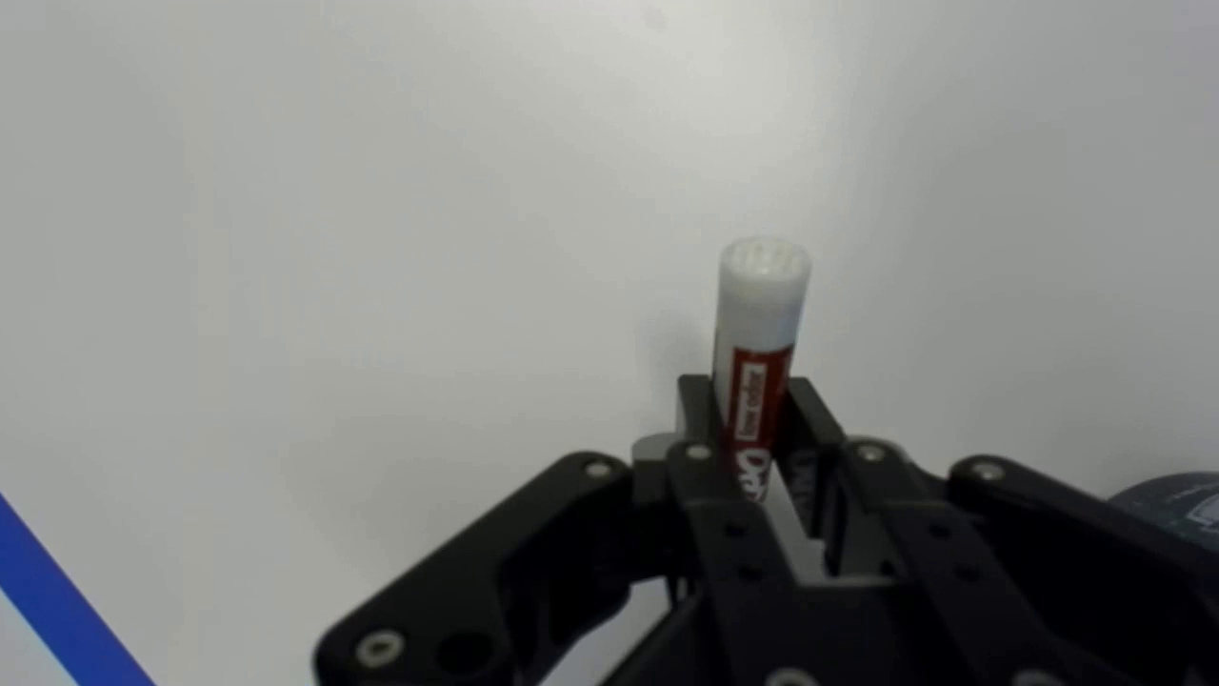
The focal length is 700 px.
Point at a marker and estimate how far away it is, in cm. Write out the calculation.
Location: (764, 263)
Endpoints: (714, 360), (787, 373)
Apparent span = √((787 - 714)² + (373 - 360)²) = 74 px
Physical span ≈ 1.6 cm
Distance = focal length × physical span / apparent span = 700 × 1.6 / 74 = 15.1 cm
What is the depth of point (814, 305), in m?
0.22
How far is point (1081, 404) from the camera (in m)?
0.21
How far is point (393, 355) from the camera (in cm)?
22.9
